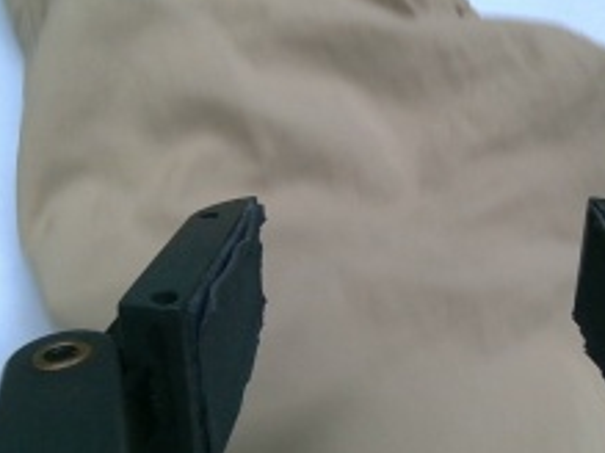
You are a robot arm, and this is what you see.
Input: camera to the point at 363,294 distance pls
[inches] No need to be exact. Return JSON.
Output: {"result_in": 8}
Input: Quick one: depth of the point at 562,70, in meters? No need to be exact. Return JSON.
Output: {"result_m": 0.28}
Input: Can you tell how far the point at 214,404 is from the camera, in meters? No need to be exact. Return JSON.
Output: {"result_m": 0.08}
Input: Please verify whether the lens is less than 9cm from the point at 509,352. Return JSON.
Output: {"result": false}
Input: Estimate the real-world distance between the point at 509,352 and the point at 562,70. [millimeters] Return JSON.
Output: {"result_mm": 147}
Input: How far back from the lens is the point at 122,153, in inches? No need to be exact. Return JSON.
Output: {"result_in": 8}
